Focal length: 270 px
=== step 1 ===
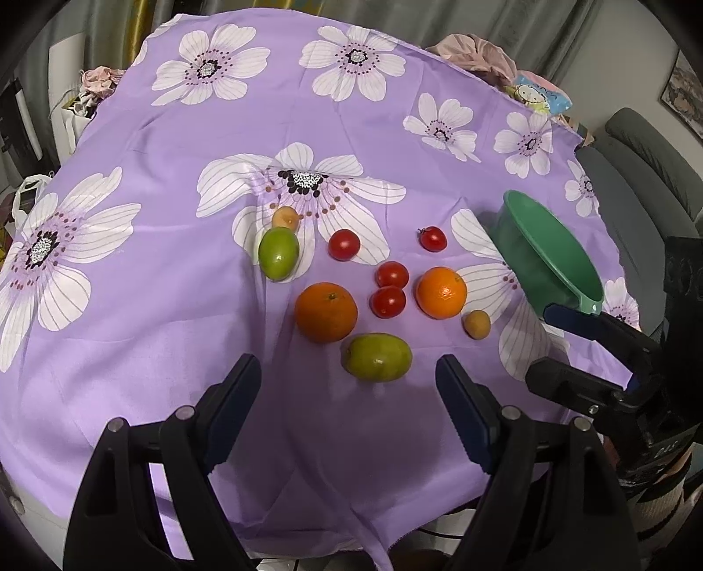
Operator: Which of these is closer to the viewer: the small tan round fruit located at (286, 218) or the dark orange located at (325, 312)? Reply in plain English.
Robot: Should be the dark orange.
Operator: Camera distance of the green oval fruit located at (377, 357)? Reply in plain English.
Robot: Somewhere near 167 millimetres.
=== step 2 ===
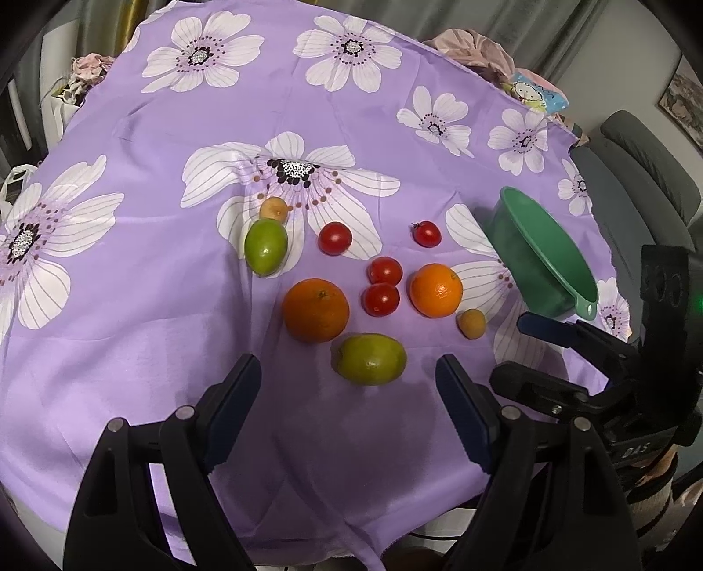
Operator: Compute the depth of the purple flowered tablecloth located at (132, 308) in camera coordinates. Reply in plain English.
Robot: The camera is 137 millimetres from the purple flowered tablecloth located at (132, 308).
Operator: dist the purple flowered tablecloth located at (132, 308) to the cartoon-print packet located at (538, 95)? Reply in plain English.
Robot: 1012 millimetres or so.
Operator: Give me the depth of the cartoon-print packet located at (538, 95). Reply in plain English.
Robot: Around 514 millimetres.
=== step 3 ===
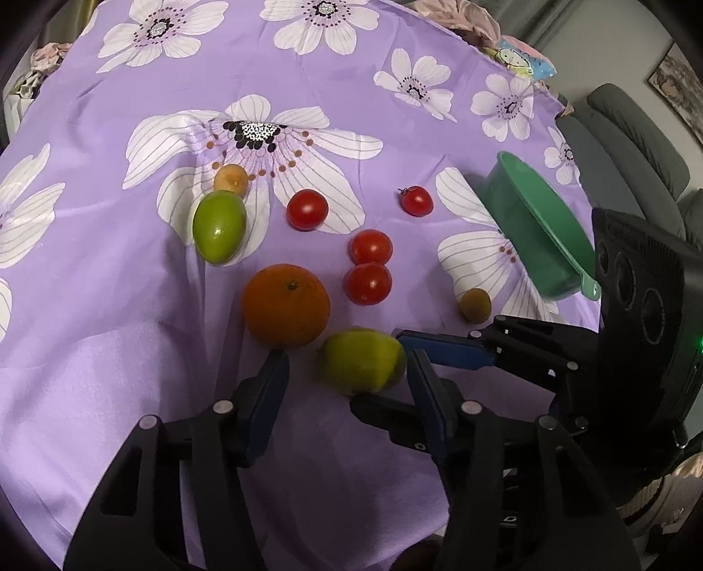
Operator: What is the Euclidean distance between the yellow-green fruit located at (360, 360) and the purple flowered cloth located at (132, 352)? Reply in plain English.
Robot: It's about 100 millimetres.
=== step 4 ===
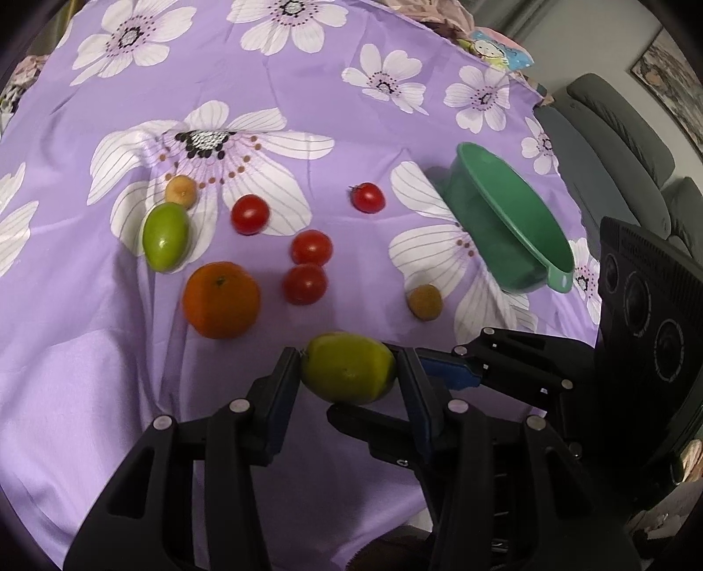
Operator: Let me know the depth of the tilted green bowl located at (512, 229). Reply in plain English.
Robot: It's about 202 millimetres away.
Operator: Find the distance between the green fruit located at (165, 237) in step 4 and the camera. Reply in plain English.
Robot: 127 millimetres, roughly.
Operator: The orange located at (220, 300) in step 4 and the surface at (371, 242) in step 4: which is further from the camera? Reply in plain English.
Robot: The surface at (371, 242) in step 4, by depth.
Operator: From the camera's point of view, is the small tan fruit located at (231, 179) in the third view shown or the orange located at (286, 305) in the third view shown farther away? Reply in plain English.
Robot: The small tan fruit lies farther out.
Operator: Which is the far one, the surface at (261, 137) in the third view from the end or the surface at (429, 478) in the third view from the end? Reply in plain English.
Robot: The surface at (261, 137) in the third view from the end, I'd say.
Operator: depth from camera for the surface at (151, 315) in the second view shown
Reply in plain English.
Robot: Its depth is about 132 millimetres.
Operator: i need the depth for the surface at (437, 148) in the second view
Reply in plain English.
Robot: Looks like 498 millimetres.
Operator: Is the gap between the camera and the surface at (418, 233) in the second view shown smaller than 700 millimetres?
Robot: Yes
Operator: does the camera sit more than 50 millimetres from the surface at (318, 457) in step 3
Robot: Yes
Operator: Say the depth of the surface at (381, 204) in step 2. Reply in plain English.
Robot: It's roughly 286 millimetres from the lens.
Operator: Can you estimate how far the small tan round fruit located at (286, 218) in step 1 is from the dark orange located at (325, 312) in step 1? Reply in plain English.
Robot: Straight line: 106 millimetres.
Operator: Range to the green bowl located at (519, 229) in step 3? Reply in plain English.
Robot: The depth is 222 millimetres.
